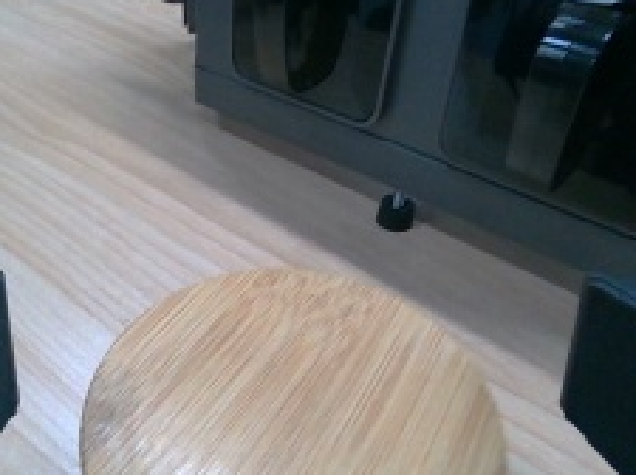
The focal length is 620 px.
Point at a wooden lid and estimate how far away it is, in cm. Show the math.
Location: (295, 442)
Edges: (83, 435), (501, 435)
Size in the image = 501 - 83 = 418 px
Physical size ≈ 6.5 cm
Distance = focal length * physical size / size in the image = 620 * 6.5 / 418 = 9.6 cm
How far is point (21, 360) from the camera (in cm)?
22.0
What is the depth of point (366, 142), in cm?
26.4
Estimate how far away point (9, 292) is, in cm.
24.6
